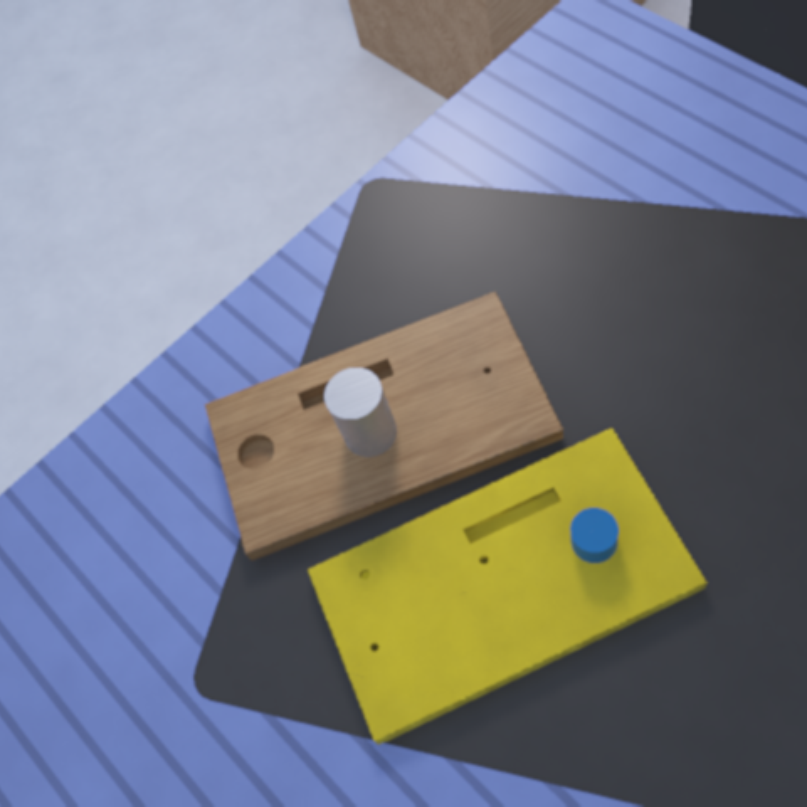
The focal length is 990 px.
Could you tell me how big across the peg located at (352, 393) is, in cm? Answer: 2.9
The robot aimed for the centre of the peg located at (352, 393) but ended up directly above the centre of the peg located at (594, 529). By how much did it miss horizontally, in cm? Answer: 13.3
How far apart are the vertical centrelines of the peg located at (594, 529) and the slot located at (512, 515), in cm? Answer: 4.3
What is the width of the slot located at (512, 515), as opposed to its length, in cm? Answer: 0.9
